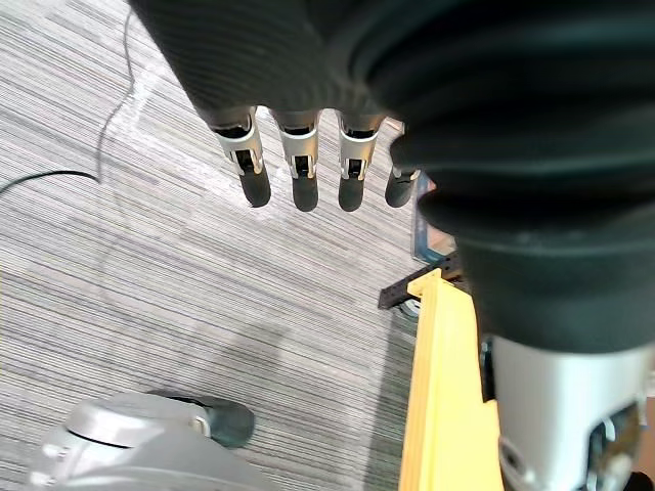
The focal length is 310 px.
closest between the floor @ 154,265 and the surface at 361,190 - The surface at 361,190
distance camera to the surface at 172,147 - 66.3 cm
depth reading for the surface at 98,193 - 56.6 cm
depth to the surface at 248,219 - 67.4 cm
camera depth of the surface at 164,429 - 22.1 cm
